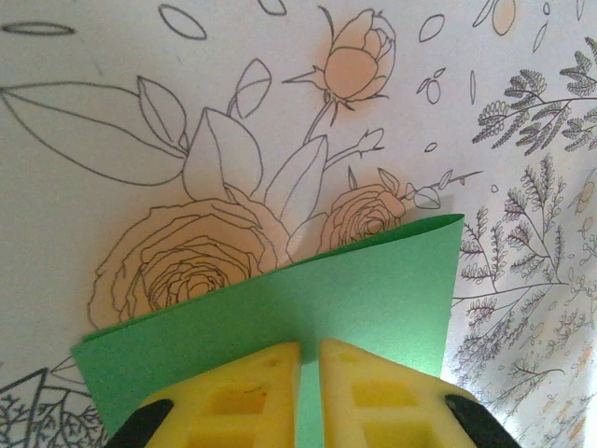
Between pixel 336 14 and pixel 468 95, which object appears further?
pixel 468 95

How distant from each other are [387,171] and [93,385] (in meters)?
0.077

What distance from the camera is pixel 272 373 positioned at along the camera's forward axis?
0.073 m

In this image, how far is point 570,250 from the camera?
6.39 inches

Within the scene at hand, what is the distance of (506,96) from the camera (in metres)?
0.102

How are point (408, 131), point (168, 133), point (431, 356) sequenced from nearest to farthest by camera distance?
point (168, 133) → point (408, 131) → point (431, 356)

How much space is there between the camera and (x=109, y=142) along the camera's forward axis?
0.184 feet

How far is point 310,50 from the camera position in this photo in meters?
0.068

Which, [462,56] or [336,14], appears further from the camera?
[462,56]

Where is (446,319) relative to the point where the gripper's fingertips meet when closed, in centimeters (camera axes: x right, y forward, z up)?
(4.7, 2.9, 0.2)

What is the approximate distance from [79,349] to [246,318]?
0.032 meters

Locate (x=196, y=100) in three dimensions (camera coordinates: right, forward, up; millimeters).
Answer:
(-18, 60, 21)

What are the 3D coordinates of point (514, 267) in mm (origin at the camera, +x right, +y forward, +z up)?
(82, 140, -17)

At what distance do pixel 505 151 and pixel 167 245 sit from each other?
0.332 ft

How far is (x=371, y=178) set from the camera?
0.283 ft

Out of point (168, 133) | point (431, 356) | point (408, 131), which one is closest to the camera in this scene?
point (168, 133)

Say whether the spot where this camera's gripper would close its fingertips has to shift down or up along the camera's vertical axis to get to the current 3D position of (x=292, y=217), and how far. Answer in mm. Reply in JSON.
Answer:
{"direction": "up", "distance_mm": 36}

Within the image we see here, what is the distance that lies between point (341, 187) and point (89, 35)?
54mm

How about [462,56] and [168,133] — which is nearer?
[168,133]

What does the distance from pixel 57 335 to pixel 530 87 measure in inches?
5.21

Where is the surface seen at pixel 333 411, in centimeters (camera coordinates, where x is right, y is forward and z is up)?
(0.5, 6.0, -3.1)

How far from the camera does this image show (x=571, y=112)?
123mm

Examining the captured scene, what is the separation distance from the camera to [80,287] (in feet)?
0.200

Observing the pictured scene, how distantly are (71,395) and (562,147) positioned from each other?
0.160 metres

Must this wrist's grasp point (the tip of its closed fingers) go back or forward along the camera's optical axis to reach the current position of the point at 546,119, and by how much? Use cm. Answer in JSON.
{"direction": "forward", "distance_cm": 2.3}

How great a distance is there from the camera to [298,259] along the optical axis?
0.273ft

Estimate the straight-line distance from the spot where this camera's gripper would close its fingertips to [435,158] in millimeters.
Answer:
62
